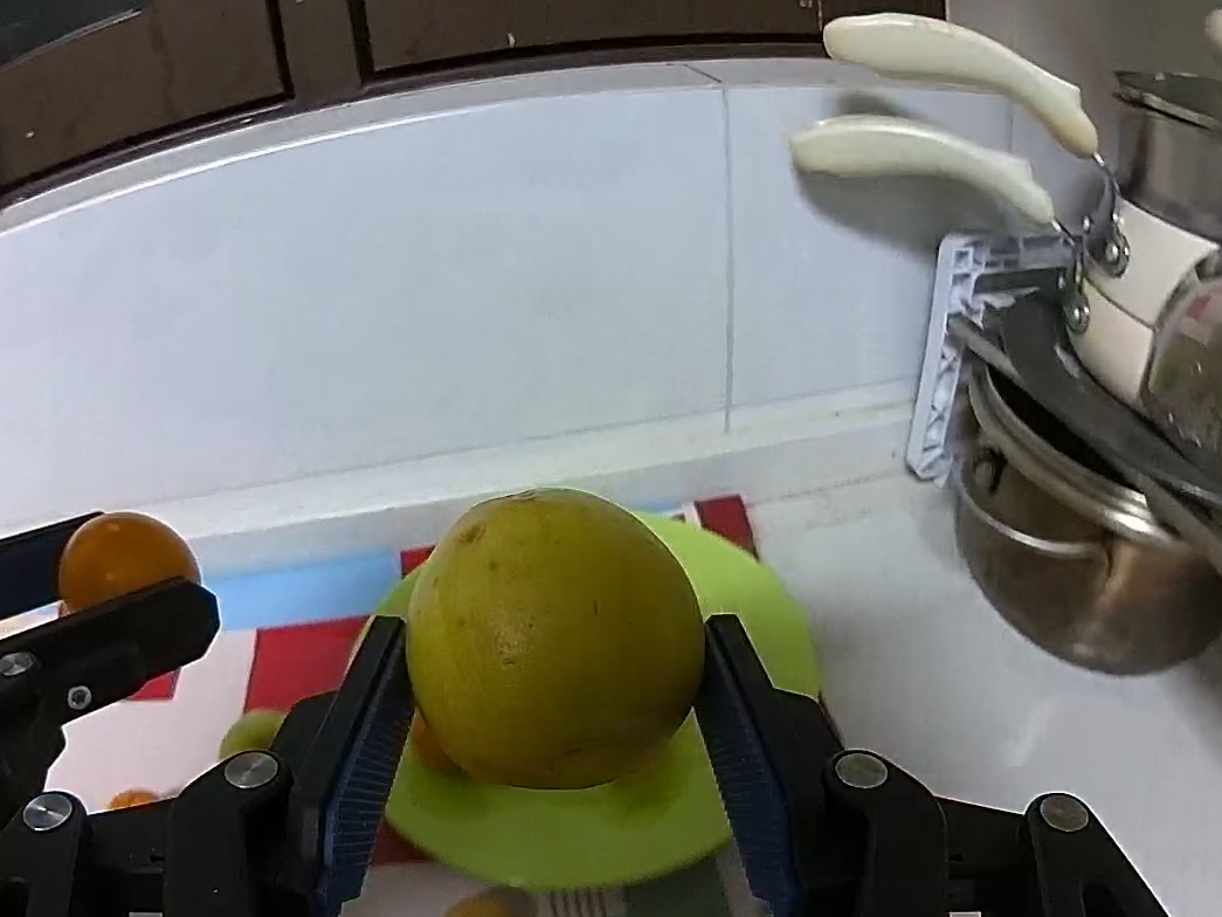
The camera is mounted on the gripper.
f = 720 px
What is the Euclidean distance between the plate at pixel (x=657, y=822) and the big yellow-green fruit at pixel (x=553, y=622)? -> approx. 21.4 cm
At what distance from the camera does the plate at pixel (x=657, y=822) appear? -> approx. 25.6 cm
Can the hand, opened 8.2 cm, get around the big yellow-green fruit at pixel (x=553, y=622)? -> yes
